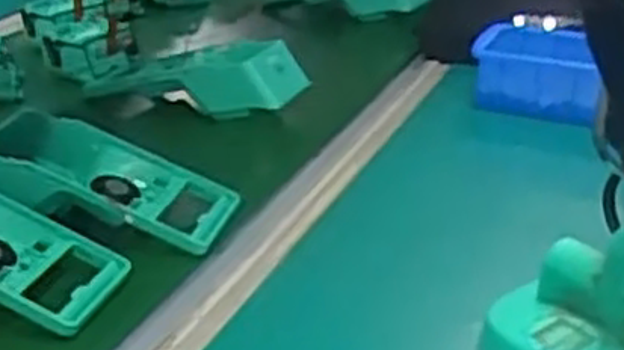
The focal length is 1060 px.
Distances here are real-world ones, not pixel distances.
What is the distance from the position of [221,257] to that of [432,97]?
1.145ft

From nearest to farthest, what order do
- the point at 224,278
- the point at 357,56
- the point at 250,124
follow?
1. the point at 224,278
2. the point at 250,124
3. the point at 357,56

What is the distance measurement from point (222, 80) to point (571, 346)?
73.2 cm

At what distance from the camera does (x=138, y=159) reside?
0.730 metres

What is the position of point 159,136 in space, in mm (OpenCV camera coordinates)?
(-127, -32, 872)

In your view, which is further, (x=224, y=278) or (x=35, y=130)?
(x=35, y=130)

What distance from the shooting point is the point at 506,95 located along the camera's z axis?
0.906 metres

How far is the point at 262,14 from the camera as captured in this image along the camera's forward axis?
3.928 ft

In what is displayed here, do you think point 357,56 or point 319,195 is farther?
point 357,56

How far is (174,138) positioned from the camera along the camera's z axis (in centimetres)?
87.2

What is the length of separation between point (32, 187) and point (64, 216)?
32 millimetres

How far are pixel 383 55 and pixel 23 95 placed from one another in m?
0.400

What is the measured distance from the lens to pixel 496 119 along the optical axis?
90.0cm

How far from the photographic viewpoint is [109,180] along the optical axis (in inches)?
27.52

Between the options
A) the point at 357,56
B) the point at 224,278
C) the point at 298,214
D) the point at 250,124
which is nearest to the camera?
the point at 224,278

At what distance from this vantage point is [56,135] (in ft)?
2.396

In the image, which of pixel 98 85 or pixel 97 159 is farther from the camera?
pixel 98 85

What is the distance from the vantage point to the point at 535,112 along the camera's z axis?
2.968 ft

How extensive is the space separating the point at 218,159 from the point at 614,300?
0.725 meters

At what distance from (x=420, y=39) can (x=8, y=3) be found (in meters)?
0.574

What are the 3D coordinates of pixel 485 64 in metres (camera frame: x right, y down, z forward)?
(0.146, -0.094, 0.906)

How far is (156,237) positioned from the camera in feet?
2.166

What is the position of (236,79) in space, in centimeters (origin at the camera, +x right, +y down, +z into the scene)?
(-6.1, -7.8, 85.3)
